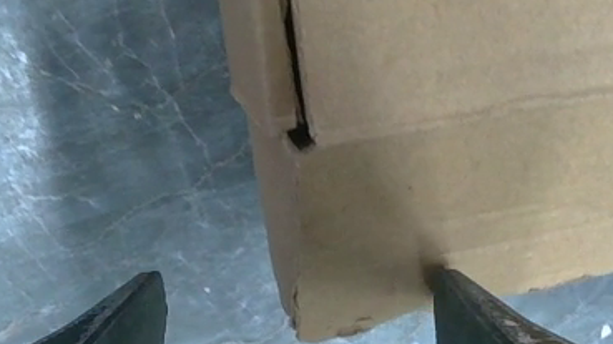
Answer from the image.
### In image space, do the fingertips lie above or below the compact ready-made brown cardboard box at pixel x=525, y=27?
Below.

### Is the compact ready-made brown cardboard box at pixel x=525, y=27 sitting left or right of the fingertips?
Right.

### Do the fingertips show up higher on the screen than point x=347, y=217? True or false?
False.

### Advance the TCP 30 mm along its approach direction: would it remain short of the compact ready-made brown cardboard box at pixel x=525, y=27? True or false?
False.

